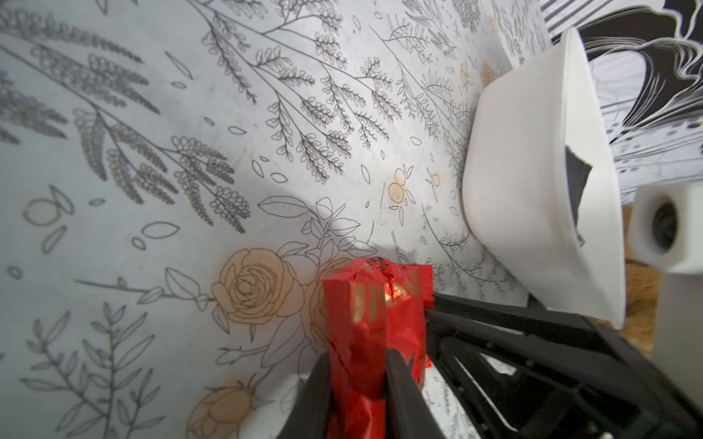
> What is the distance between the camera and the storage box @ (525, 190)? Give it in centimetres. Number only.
14.6
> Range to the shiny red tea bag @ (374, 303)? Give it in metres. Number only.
0.078
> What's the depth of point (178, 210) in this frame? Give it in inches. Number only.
3.1
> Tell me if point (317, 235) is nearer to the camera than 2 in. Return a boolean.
false
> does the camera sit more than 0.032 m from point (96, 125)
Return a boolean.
true
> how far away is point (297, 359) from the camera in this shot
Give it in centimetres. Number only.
10.0
